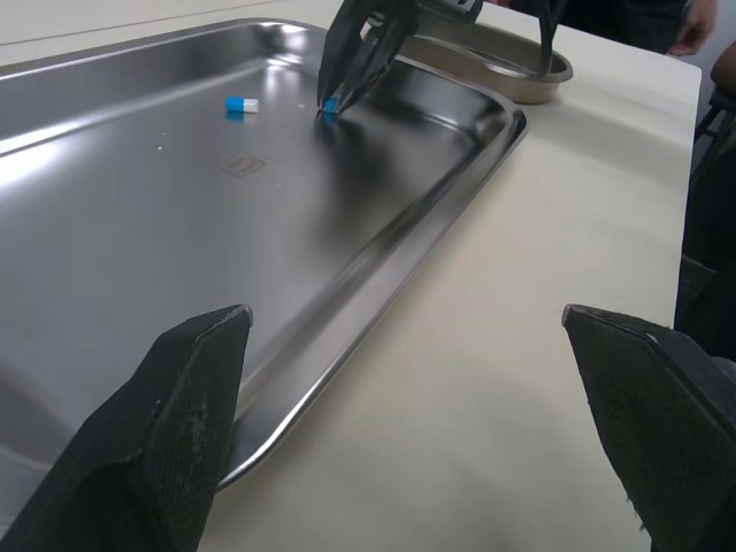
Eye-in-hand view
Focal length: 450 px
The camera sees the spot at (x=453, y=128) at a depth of 29.1 centimetres.
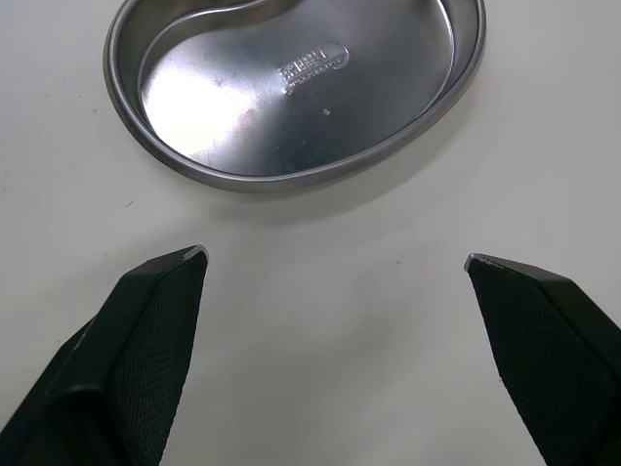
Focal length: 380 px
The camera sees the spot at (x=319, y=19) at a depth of 19.0 centimetres.
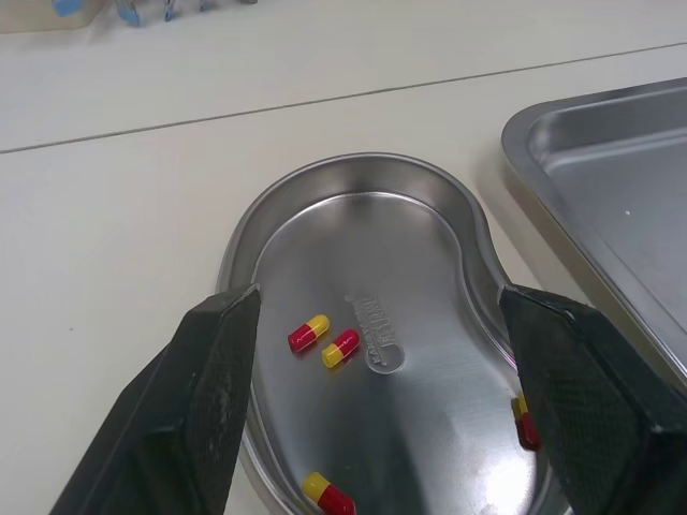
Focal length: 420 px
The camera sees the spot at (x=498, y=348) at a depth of 15.5 centimetres.
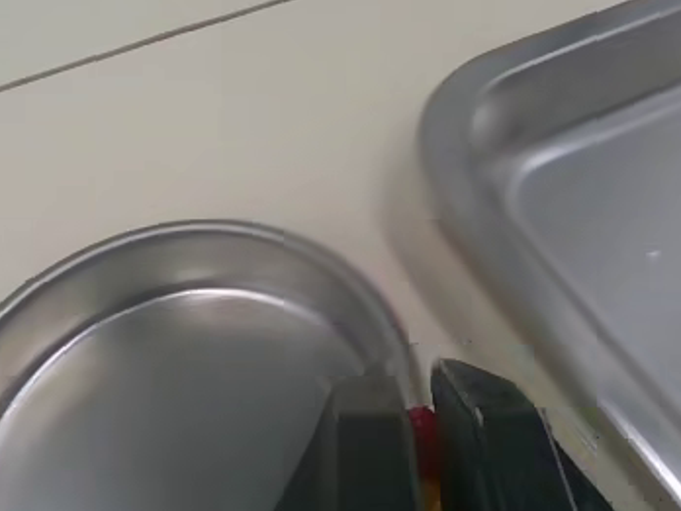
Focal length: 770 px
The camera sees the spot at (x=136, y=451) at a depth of 17.1 centimetres.
